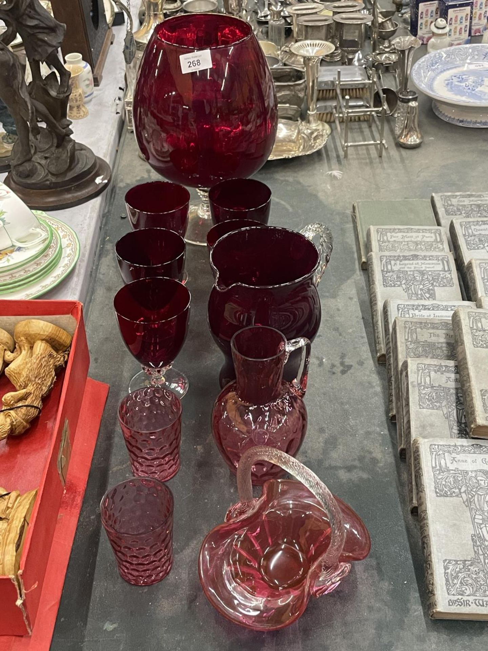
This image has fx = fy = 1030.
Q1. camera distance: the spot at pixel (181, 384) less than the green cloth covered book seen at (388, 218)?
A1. Yes.

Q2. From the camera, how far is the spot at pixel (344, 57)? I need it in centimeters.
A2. 176.7 cm.

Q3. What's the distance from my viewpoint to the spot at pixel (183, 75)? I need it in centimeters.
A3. 121.5 cm.

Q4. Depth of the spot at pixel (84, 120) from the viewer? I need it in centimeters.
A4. 161.6 cm.

